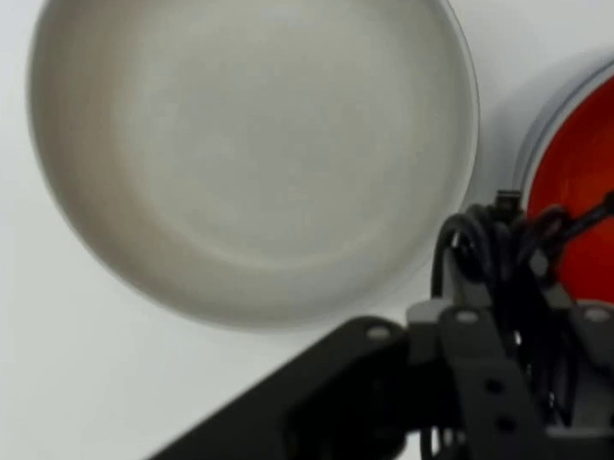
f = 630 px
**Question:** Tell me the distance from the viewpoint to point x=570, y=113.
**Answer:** 0.278 meters

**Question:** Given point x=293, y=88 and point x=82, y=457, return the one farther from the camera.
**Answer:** point x=82, y=457

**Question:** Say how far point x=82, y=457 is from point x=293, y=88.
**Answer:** 0.300 meters

